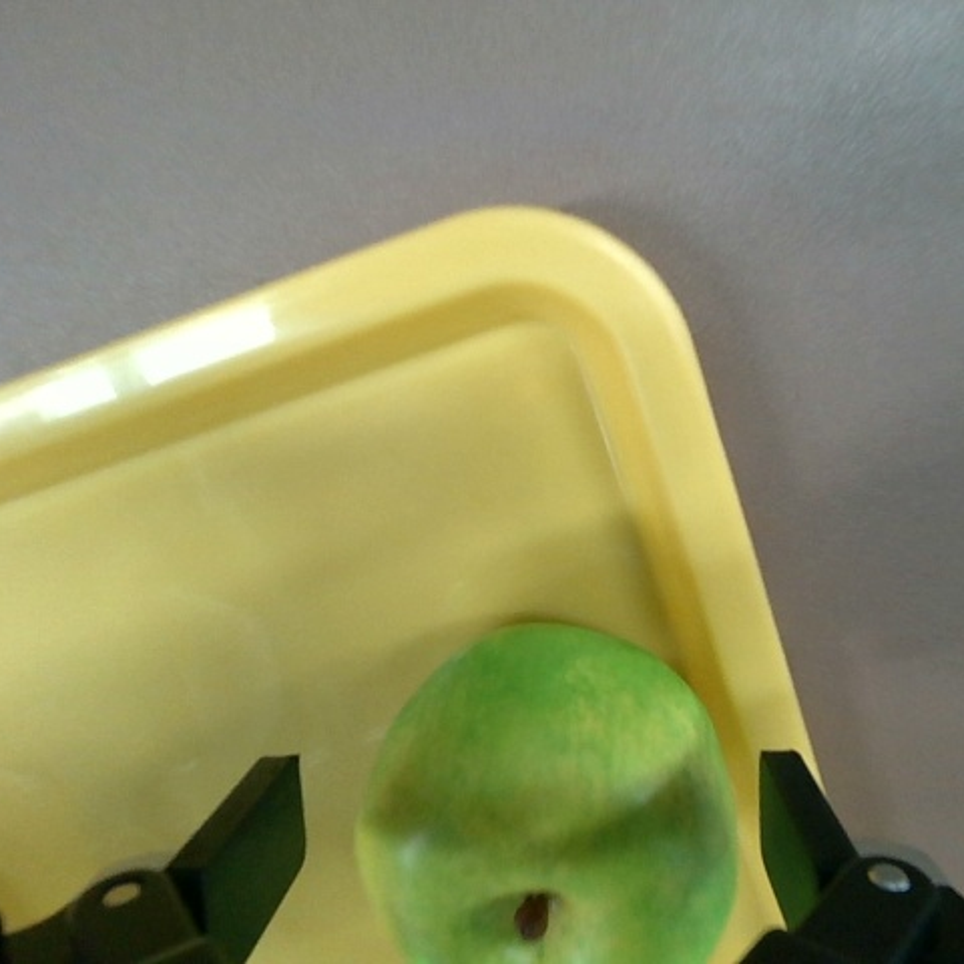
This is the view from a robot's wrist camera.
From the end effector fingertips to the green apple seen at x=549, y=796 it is 24 millimeters.
